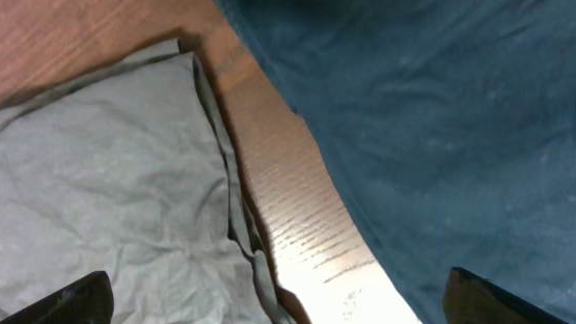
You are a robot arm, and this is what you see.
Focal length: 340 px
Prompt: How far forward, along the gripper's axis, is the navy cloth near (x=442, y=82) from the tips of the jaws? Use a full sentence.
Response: The approach-axis offset between the TCP and the navy cloth near (x=442, y=82) is 0.154 meters.

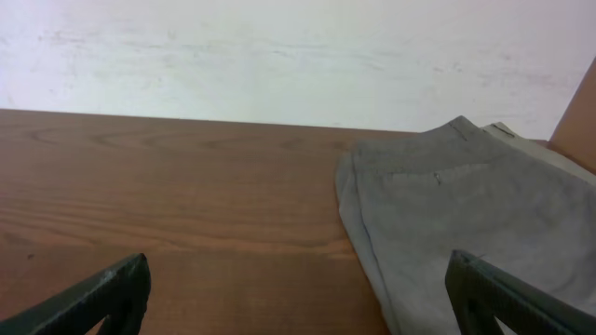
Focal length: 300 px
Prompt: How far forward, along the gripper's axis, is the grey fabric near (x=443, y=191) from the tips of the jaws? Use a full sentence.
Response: The approach-axis offset between the TCP and the grey fabric near (x=443, y=191) is 0.287 meters.

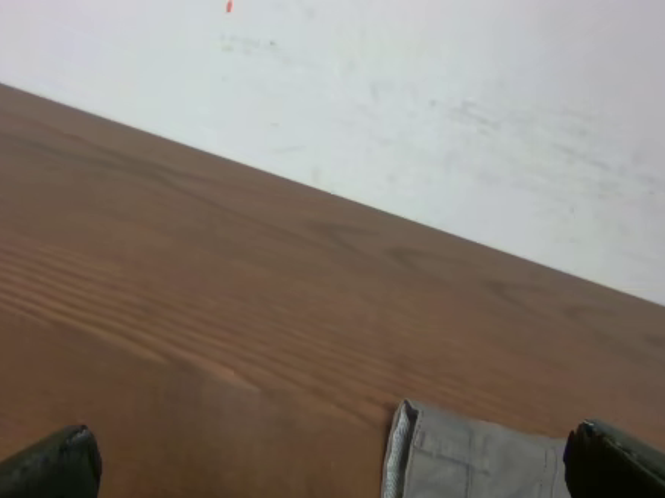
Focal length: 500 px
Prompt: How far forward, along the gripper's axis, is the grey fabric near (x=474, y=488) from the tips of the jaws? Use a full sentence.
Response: The approach-axis offset between the TCP and the grey fabric near (x=474, y=488) is 0.145 meters.

